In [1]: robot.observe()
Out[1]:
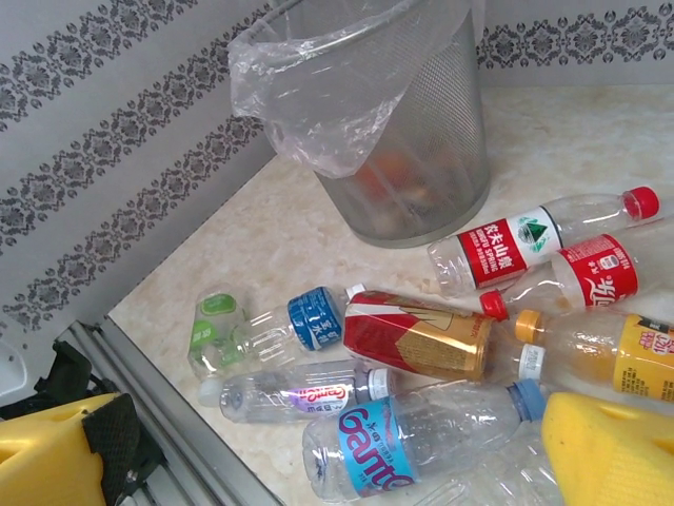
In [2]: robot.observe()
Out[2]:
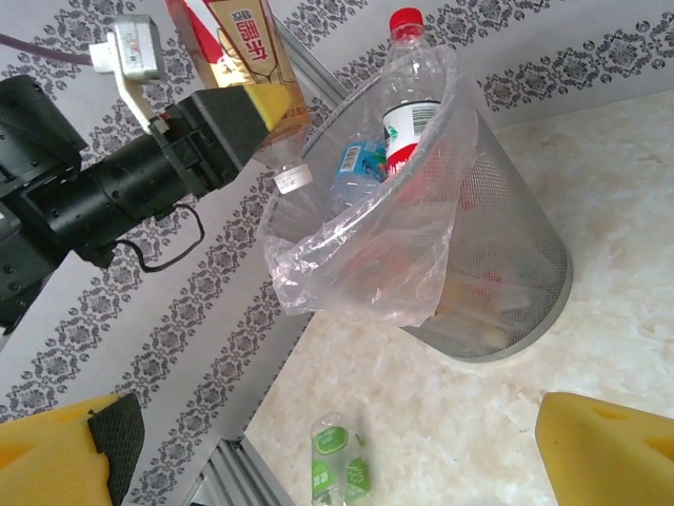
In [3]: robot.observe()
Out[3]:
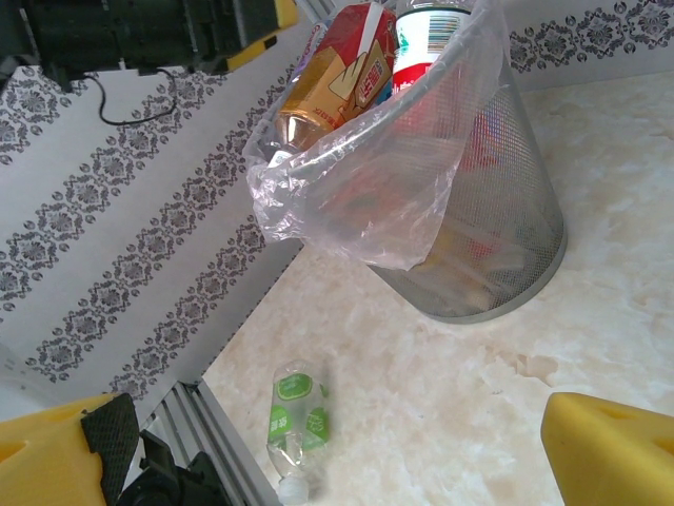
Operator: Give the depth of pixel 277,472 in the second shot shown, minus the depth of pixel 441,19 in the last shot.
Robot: 35.6 cm
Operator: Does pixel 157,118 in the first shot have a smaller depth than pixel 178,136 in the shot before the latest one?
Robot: No
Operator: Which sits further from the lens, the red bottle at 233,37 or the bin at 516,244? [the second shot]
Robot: The bin
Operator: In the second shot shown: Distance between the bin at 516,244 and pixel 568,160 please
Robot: Approximately 26.3 cm
